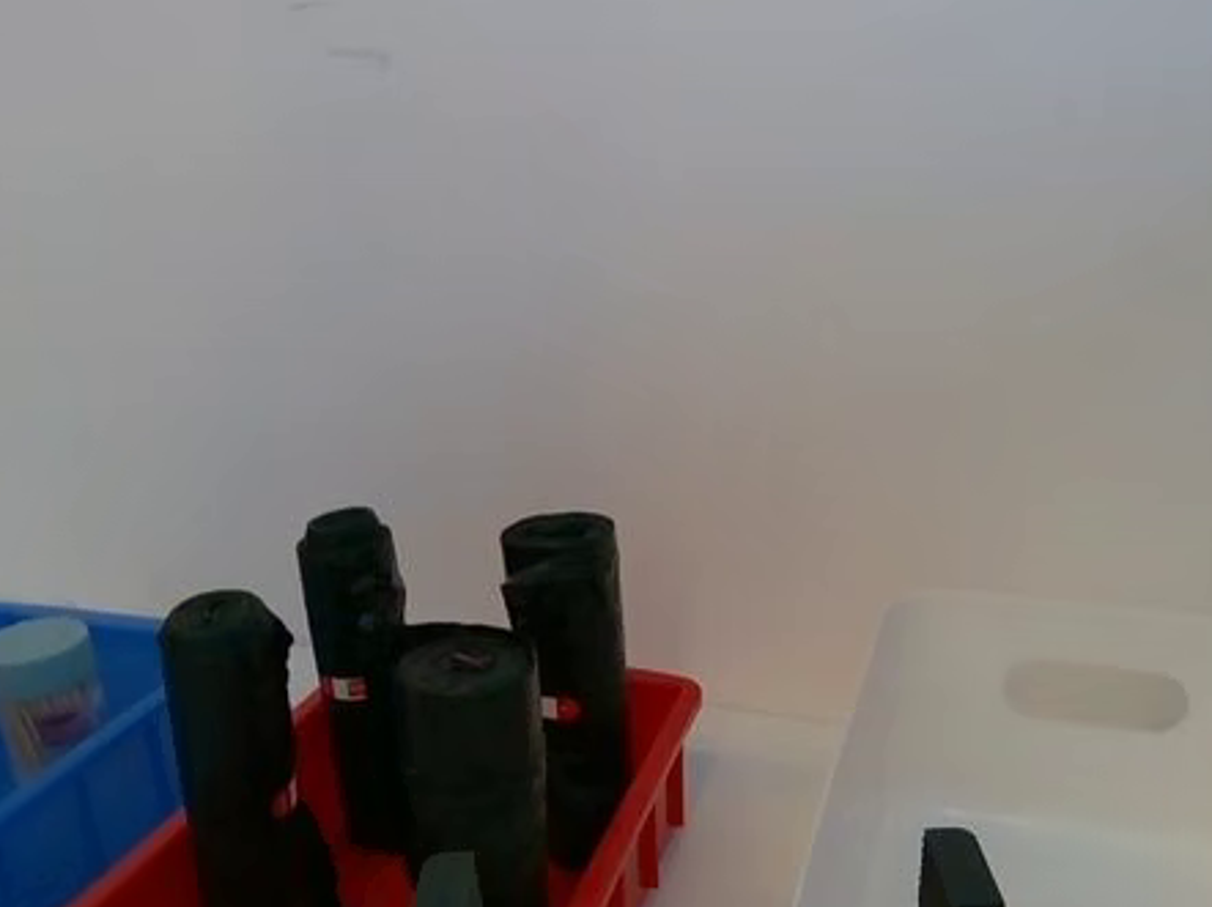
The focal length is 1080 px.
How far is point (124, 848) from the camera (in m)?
0.49
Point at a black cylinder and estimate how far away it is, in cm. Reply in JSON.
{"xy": [270, 886], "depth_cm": 39.7}
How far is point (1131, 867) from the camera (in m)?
0.48
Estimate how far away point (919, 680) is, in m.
0.50
